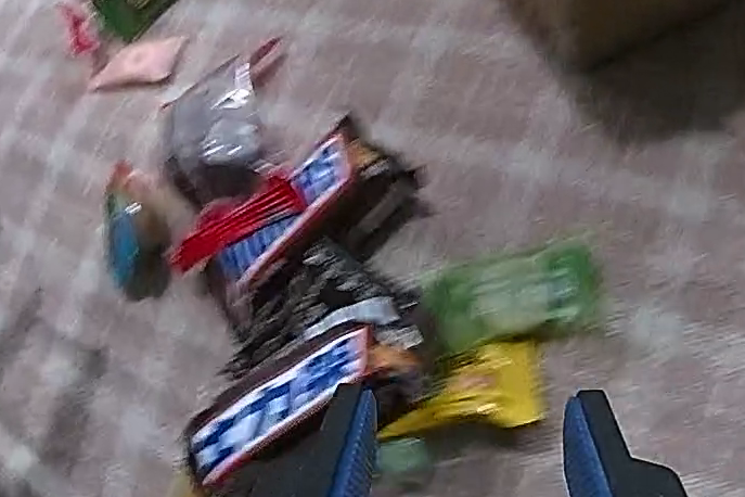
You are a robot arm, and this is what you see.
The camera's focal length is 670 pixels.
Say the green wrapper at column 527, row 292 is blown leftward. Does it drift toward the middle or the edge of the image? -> the middle
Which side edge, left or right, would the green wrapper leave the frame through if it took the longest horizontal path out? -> left
